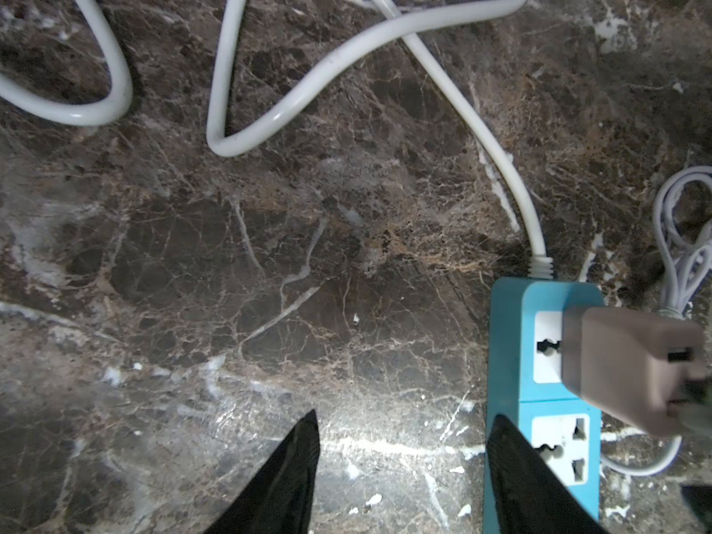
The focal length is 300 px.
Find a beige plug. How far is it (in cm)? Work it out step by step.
Pixel: (625, 365)
Edge pixels: (617, 418), (640, 311)
Size in pixels = √((640 - 617)² + (418 - 311)²) = 109 px
Physical size ≈ 4.1 cm
Distance from the camera = focal length · physical size / size in pixels = 300 · 4.1 / 109 = 11.3 cm
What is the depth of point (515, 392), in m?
0.152
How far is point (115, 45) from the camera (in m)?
0.138
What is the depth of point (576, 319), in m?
0.144
